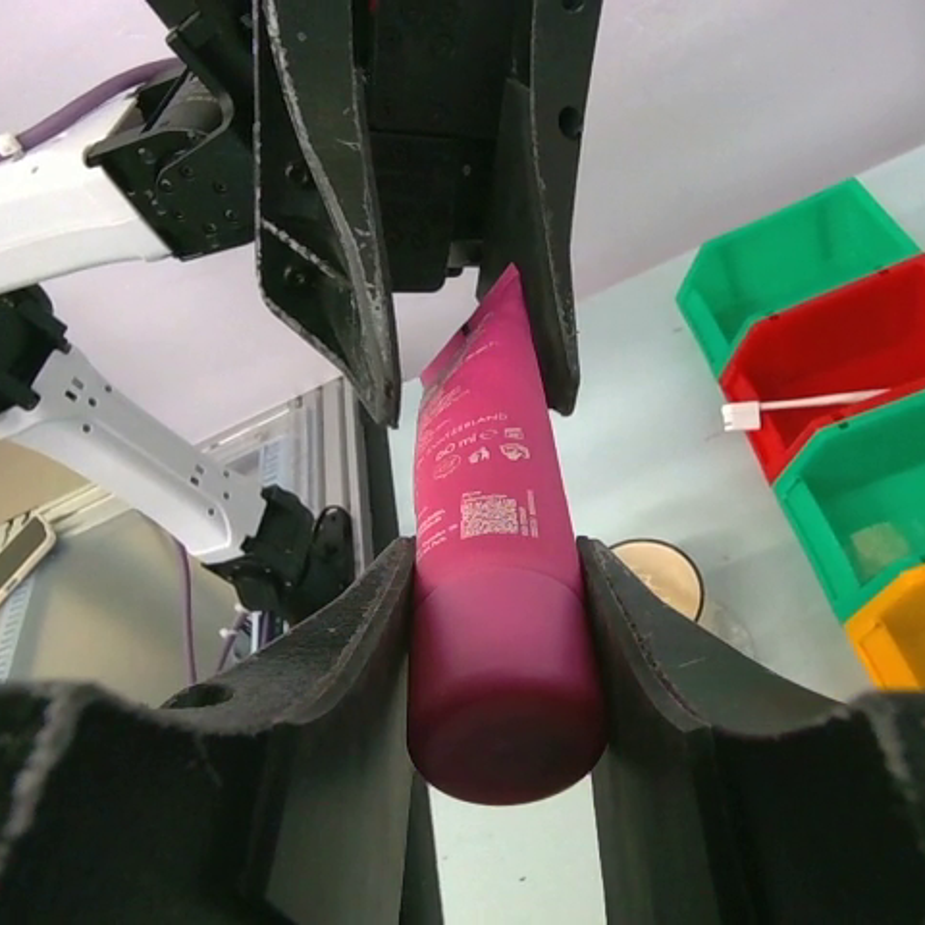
The true width of the pink toothpaste at 505,694 is 0.027 meters.
The picture puts the pink toothpaste at 505,694 at a depth of 0.102 meters.
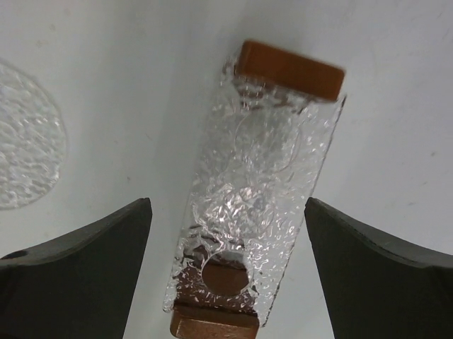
The picture puts the brown block at 265,63 at a depth of 0.153 meters.
